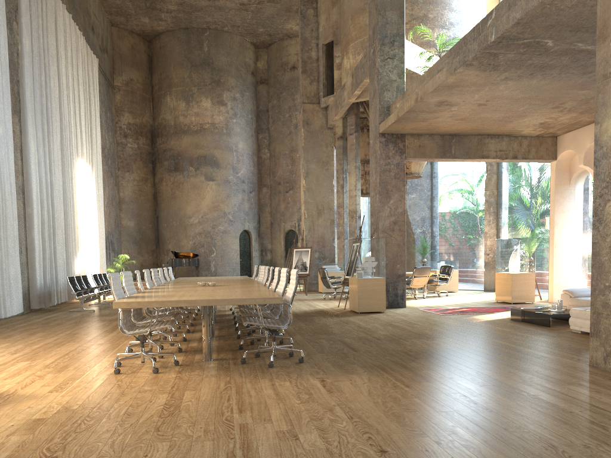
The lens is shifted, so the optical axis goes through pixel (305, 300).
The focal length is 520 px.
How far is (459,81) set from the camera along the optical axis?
8.16 m

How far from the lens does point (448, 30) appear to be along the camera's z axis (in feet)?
47.0

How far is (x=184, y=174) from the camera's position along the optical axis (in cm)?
2400

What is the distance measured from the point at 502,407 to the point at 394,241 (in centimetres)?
809

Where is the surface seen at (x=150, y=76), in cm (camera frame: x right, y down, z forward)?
(-739, -1062, 2494)

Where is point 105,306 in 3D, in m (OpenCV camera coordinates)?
(-5.27, 0.17, 13.85)

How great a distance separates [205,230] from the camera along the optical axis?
24.1 meters

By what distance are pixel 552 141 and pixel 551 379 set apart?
9245mm

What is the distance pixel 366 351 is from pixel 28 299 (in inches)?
369

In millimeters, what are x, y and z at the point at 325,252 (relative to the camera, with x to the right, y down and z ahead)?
(706, -1672, 18520)

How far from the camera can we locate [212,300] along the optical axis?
5.05m

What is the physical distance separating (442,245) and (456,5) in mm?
21741

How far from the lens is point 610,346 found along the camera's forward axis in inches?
197

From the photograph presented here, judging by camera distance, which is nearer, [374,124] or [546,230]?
[374,124]

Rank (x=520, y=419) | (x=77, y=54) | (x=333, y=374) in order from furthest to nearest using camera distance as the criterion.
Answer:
(x=77, y=54), (x=333, y=374), (x=520, y=419)

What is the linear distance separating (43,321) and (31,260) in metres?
2.74

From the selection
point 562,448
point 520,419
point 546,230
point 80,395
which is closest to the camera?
point 562,448

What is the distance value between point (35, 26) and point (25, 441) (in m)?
12.9

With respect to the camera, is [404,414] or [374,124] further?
[374,124]

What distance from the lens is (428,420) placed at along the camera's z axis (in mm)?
3609

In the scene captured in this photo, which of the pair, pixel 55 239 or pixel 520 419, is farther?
pixel 55 239

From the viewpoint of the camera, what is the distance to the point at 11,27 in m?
11.8

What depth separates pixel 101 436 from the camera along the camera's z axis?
340 centimetres
